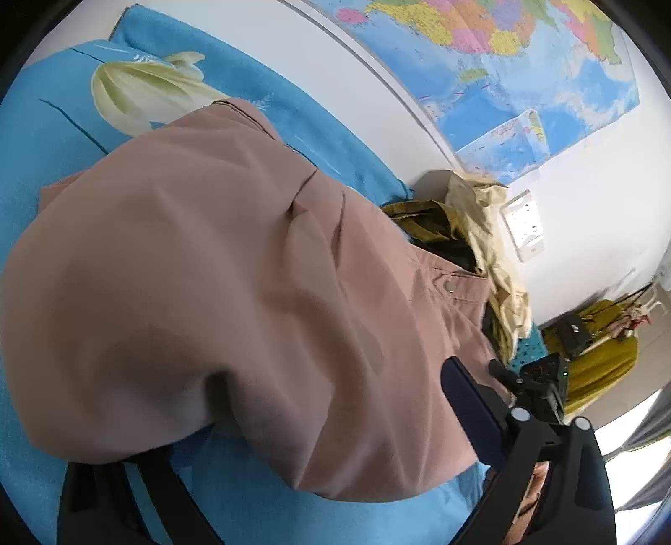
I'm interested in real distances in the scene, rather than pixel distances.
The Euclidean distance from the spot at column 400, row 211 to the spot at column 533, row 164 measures 30.3 centimeters.
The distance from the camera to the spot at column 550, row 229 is 48.1 centimeters.
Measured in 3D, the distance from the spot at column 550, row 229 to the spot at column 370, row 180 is 50.4 centimeters.
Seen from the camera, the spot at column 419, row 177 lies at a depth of 41.0 centimeters.
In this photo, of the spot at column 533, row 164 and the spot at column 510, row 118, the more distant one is the spot at column 533, row 164.
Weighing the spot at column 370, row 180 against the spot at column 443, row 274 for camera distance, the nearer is the spot at column 443, row 274.
